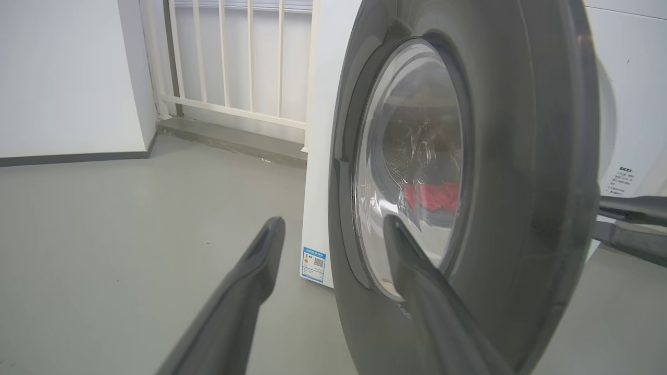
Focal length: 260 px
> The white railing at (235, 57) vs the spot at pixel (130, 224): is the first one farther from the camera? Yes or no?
yes
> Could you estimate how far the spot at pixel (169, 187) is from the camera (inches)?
approx. 47.1 inches
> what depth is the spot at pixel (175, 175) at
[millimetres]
approx. 1310 millimetres
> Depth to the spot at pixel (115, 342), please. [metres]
approx. 0.538 metres
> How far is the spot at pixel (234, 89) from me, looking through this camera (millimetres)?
approx. 1512 millimetres
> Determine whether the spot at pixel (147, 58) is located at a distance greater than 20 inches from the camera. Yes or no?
yes
